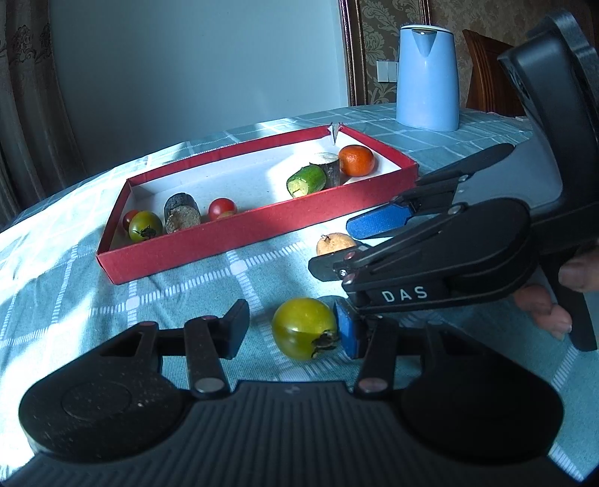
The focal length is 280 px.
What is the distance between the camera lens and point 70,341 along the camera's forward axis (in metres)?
0.154

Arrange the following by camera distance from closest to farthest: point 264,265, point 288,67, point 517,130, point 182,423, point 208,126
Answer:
1. point 182,423
2. point 264,265
3. point 517,130
4. point 288,67
5. point 208,126

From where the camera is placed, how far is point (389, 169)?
310mm

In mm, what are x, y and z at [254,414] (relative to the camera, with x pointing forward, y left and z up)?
(51, 8, -38)

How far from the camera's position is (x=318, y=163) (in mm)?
282

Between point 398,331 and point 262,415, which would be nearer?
point 262,415

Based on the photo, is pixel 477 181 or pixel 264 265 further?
pixel 264 265

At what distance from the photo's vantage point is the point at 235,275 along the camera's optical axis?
207mm

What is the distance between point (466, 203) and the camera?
0.115 metres

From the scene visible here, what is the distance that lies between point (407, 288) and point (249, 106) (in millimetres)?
1107

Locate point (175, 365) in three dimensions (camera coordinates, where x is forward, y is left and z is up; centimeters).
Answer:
(14.0, 6.7, -7.4)

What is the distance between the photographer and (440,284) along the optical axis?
0.299ft

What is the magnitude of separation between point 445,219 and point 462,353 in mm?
66

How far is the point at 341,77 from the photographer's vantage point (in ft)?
3.207

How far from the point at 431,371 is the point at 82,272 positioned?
29.7cm

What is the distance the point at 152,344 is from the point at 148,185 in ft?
1.052

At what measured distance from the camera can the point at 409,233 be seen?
0.400ft
